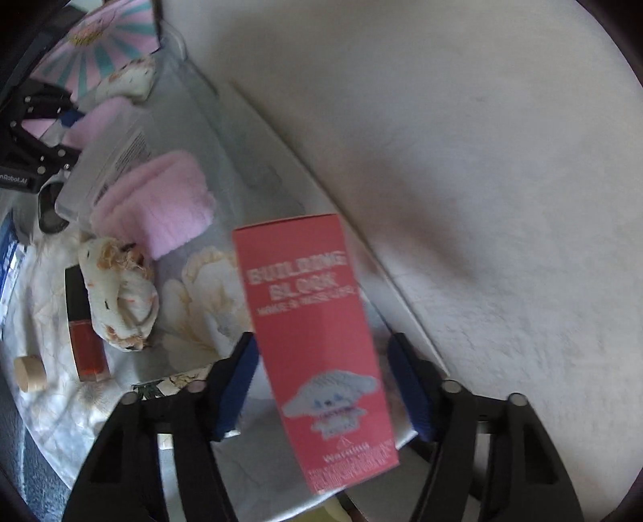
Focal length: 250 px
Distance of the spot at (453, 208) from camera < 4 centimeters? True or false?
False
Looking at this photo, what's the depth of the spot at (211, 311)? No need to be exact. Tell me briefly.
Close to 13 centimeters.
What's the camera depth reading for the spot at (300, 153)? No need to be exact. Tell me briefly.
Approximately 13 centimeters.
